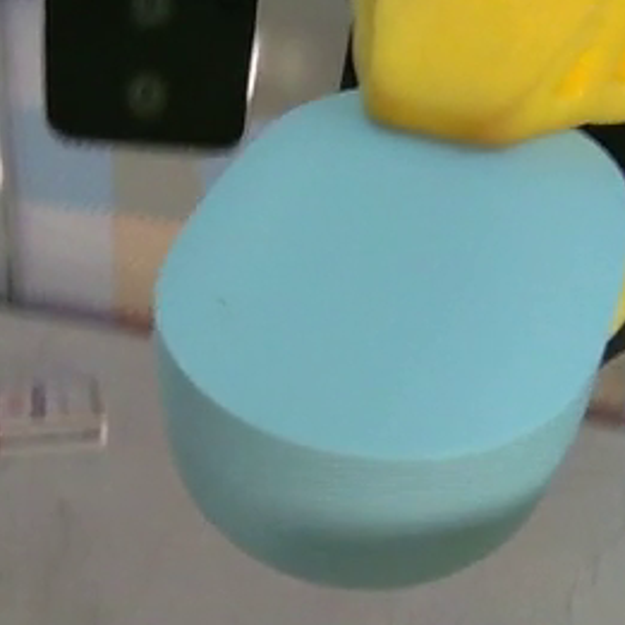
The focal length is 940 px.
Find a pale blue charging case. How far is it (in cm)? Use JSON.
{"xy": [384, 319], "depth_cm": 7.9}
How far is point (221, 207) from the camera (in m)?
0.09
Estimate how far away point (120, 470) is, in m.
0.58
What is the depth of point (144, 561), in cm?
49.7
